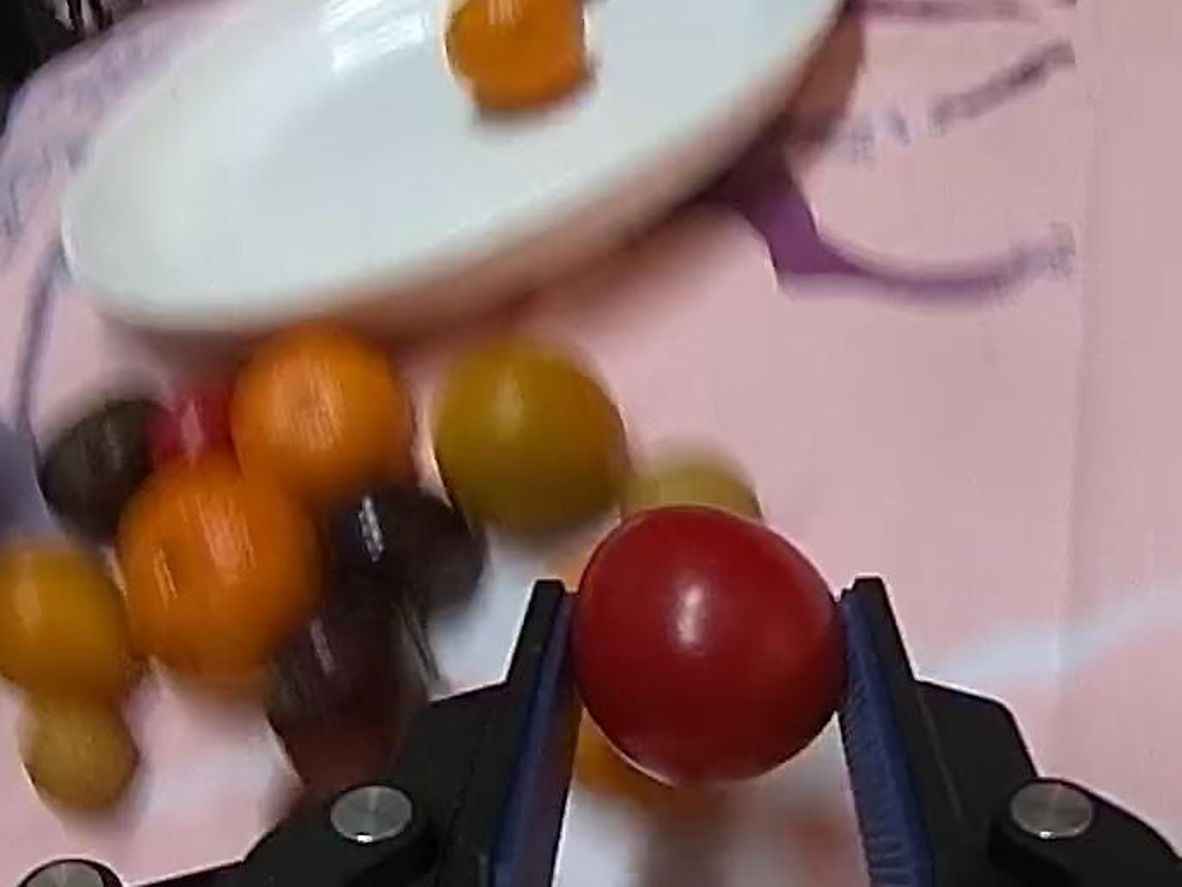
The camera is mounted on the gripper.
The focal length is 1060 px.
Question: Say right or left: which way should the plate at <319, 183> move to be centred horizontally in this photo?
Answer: Right.

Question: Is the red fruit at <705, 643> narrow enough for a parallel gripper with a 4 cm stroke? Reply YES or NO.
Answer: YES.

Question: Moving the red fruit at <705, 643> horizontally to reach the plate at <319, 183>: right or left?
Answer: Left.

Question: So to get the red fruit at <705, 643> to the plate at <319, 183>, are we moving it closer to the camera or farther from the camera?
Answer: Farther.

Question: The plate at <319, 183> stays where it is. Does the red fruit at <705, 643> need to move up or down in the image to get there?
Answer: Up.

